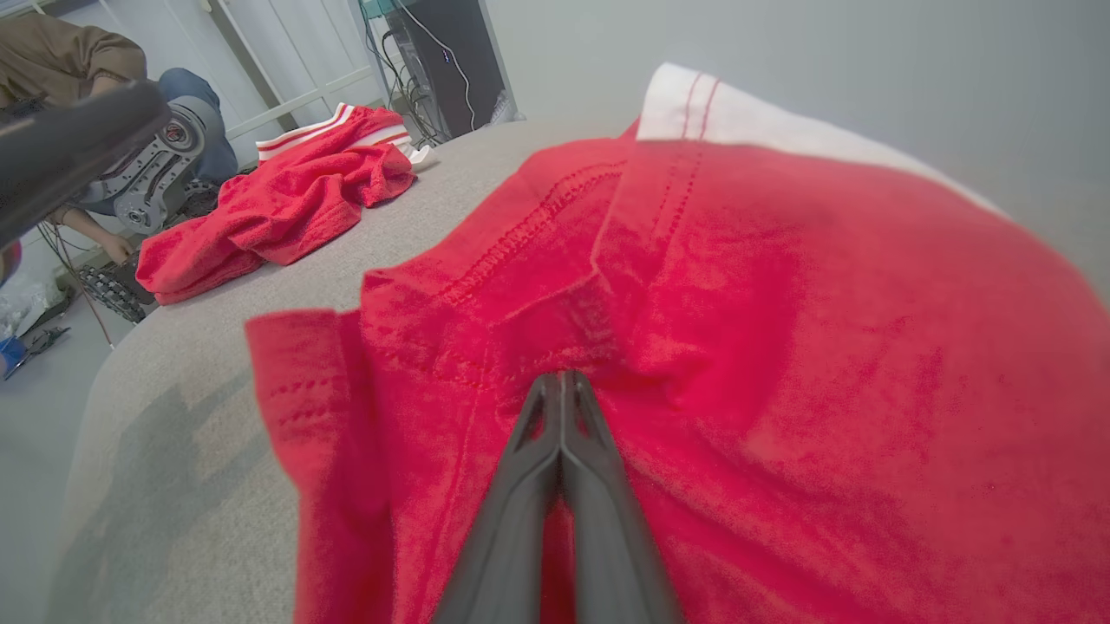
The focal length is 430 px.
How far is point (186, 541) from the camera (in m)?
0.154
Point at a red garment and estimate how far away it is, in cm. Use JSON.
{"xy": [333, 167], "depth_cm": 34.5}
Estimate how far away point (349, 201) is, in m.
0.345
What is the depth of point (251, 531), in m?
0.146
